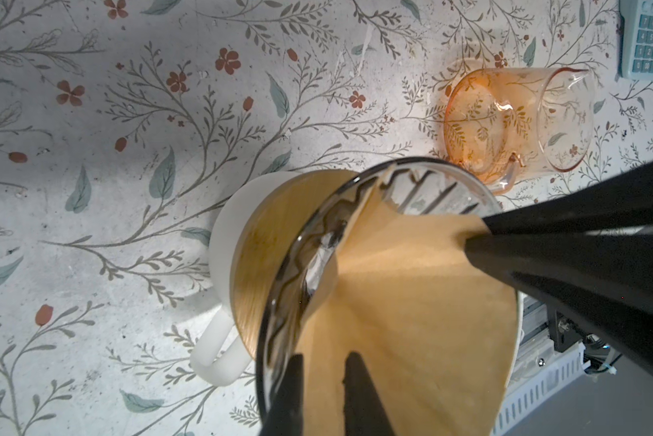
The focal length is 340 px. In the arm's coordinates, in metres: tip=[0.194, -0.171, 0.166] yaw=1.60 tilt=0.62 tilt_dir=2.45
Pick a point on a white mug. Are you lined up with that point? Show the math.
White mug: at (221, 255)
Going straight down, the gripper lands at: (265, 307)
Error right in the picture: about -0.005 m
Error up in the picture: about 0.004 m
Picture right, in the arm's axes = (cos(yaw), sin(yaw)) = (cos(1.60), sin(1.60)) = (-0.029, 1.000)
Picture up, in the arm's axes = (-sin(yaw), cos(yaw)) = (-1.000, -0.029)
Move = error right * picture right + error up * picture up = -0.005 * (-0.029, 1.000) + 0.004 * (-1.000, -0.029) = (-0.004, -0.005) m
New position = tip + move = (0.194, -0.171) + (-0.004, -0.005) = (0.190, -0.176) m
Distance to move = sqrt((-0.004)^2 + (-0.005)^2) = 0.006 m
Lined up (within 0.02 m)? 0.006 < 0.02, so yes
